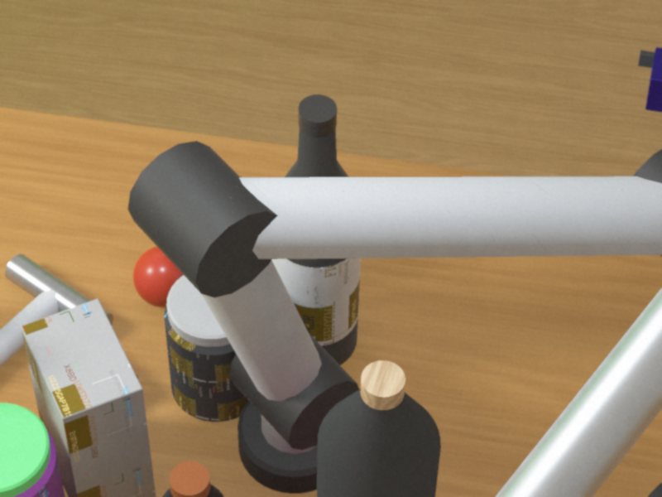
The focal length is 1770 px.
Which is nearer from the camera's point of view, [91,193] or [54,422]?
[54,422]

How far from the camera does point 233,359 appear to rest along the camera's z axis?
144.8cm

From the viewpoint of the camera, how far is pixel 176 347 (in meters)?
1.475

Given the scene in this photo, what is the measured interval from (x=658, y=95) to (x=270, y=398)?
0.389 m

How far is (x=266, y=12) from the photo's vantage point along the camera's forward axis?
3122mm

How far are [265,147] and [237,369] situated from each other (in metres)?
0.362

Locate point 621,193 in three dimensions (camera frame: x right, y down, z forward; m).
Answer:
(0.204, -0.039, 1.243)

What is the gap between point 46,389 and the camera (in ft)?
4.509

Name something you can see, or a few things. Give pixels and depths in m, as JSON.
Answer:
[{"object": "box", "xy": [90, 403], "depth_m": 1.349}]

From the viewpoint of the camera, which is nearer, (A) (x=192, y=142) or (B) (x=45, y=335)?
(A) (x=192, y=142)

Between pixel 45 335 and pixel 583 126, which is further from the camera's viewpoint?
pixel 583 126

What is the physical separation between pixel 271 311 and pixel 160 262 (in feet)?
1.011

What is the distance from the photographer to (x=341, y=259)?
1.466 metres

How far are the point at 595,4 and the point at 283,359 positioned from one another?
1.929 m

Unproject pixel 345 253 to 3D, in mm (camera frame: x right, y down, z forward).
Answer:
(10, 3, 1220)

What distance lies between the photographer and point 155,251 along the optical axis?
5.233 ft

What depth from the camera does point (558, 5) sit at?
3144 millimetres

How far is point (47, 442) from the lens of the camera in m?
1.374
